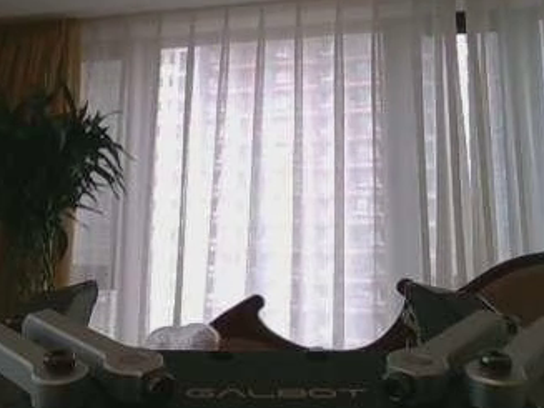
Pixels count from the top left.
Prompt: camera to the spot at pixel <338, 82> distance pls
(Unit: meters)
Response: 3.088 meters

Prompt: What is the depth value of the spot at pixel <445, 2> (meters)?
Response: 3.028 meters

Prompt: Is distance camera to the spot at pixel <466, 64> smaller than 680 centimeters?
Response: Yes

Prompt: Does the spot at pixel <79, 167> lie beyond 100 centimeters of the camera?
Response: Yes

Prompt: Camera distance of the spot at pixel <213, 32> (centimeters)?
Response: 326.9 centimeters

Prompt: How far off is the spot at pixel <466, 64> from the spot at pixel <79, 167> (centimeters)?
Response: 178.3 centimeters

